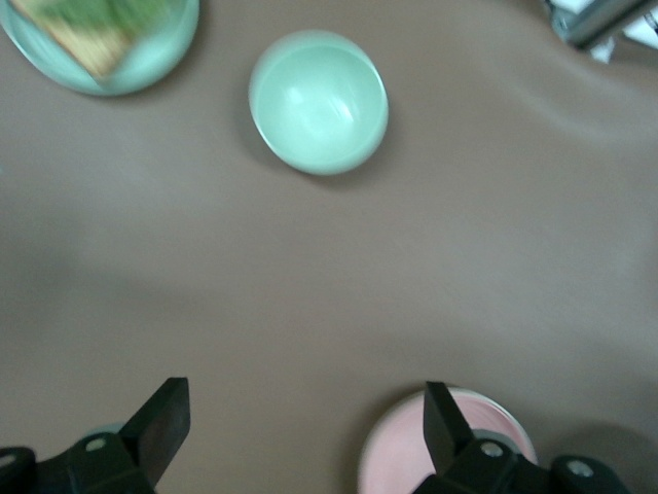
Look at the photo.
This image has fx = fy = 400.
From the hand camera, give the light blue plate at (160, 50)'s vertical offset from the gripper centerline. In inches, please.
=> up 10.0
Could you work out how far sideways the hand must move to line up with the light blue plate at (160, 50)? In inches, please.
=> left 6.9
How far does the TCP still need to travel forward to reach the level of the light blue plate at (160, 50)? In inches, please. Number only.
=> 11.2
Figure out the distance from the fingertips to the green bowl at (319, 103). In inches, please. Number only.
=> 14.0
